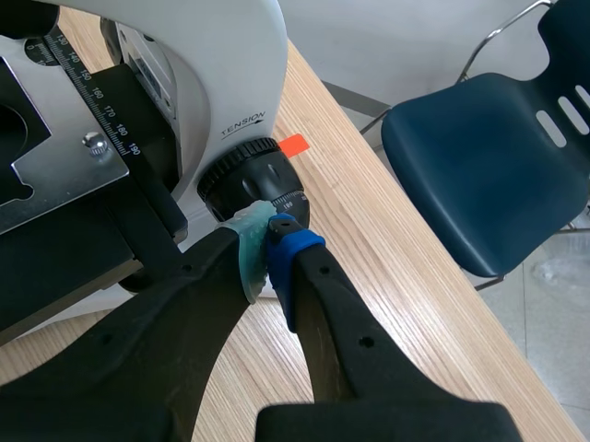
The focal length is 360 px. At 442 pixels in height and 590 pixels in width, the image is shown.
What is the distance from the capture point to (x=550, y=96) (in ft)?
2.934

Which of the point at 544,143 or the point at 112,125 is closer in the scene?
the point at 112,125

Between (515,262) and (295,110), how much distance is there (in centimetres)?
63.9

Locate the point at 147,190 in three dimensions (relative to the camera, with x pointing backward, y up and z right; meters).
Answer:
(-0.142, 0.012, -0.061)

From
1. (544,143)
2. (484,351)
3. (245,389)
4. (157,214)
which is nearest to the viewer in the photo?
(157,214)

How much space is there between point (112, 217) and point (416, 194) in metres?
0.718

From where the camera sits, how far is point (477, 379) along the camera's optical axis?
1.139 ft

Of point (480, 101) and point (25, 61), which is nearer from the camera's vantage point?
point (25, 61)

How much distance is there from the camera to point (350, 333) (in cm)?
6.9

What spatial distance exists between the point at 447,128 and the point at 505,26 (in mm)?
245

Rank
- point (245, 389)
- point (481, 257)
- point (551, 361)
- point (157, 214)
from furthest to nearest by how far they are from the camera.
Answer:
point (551, 361)
point (481, 257)
point (245, 389)
point (157, 214)

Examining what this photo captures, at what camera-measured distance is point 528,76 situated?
920 mm

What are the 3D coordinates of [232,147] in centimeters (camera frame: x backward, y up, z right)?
(-18.7, 3.7, -3.5)

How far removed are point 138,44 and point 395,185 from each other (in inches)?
11.82

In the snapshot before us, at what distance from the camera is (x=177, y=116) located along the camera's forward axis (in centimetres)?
15.1

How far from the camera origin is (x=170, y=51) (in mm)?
114

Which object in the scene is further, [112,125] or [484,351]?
[484,351]

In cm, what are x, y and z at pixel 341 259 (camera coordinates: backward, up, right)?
(-34.9, -3.9, 3.9)

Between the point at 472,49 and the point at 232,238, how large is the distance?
1.105 meters

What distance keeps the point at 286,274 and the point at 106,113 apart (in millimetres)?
103

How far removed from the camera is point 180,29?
0.349 ft

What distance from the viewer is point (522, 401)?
352mm

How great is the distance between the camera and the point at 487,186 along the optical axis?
2.664ft
